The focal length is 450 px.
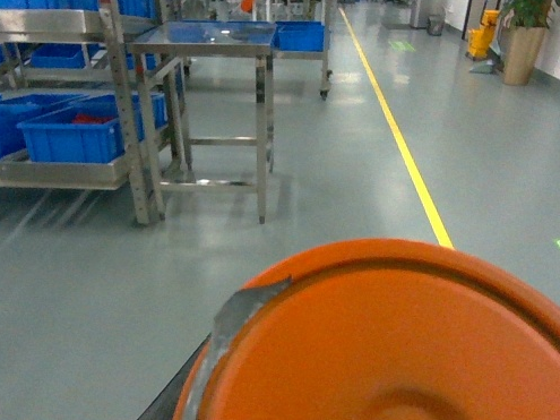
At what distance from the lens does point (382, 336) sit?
0.300 ft

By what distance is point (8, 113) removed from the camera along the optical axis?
2.141 m

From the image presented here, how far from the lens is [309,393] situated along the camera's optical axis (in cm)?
9.0

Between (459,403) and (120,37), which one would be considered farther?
(120,37)

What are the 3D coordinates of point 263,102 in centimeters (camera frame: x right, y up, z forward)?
(-6.8, 42.4, 180.6)

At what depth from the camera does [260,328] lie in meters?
0.094

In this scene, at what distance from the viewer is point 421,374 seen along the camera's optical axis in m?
0.089

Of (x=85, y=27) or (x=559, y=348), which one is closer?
(x=559, y=348)

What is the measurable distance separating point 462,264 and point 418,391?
26mm

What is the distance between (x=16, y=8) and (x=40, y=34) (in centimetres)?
10.4

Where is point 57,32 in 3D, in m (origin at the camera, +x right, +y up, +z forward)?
(-0.736, 0.587, 1.508)

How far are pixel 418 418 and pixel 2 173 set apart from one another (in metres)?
2.043

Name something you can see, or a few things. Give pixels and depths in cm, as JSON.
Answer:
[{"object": "orange cap", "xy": [406, 373], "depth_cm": 8.9}]

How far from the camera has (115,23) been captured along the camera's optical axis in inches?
64.17

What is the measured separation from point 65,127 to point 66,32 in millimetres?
370

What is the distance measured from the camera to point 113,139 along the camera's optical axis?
1.826m

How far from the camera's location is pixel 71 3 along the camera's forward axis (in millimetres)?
1586
